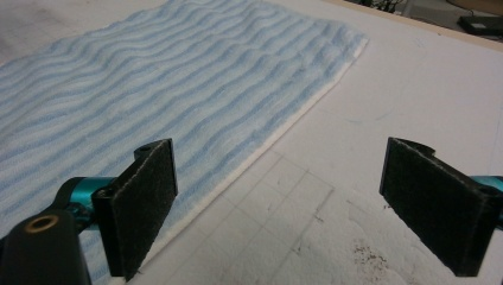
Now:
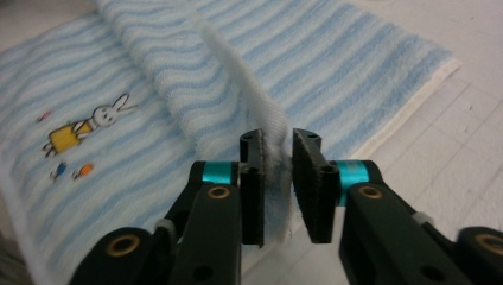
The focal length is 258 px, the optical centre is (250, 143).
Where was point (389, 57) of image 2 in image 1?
[214, 135]
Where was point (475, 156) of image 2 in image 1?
[271, 239]
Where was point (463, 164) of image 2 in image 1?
[258, 251]
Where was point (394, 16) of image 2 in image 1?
[229, 90]
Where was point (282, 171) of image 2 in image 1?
moved
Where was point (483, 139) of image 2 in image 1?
[283, 218]
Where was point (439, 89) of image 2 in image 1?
[253, 165]
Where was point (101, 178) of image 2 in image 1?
out of view
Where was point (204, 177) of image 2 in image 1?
on the gripper
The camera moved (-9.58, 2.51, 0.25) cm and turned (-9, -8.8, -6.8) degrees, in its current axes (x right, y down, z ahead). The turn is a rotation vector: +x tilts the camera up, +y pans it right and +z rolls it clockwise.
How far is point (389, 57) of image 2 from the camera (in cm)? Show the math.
In image 1: (214, 135)
Lens distortion: small
Corrected for the turn = (214, 135) rotated by (9, 8.8, 6.8) degrees = (257, 92)
Parallax in x = 257 − 389 = -132 px
Pixels from centre = 257 − 250 = 7 px
Depth = (focal length × move right − pixels from centre × move ahead) / parallax = (258 × (-9.58) − 7 × 0.25) / (-132) = (-2471.64 − 1.75) / (-132) = -2473.39 / (-132) = 18.7 cm
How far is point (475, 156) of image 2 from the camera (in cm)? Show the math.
In image 1: (271, 239)
Lens distortion: small
Corrected for the turn = (271, 239) rotated by (9, 8.8, 6.8) degrees = (301, 201)
Parallax in x = 301 − 475 = -174 px
Pixels from centre = 301 − 250 = 51 px
Depth = (focal length × move right − pixels from centre × move ahead) / parallax = (258 × (-9.58) − 51 × 0.25) / (-174) = (-2471.64 − 12.75) / (-174) = -2484.39 / (-174) = 14.3 cm
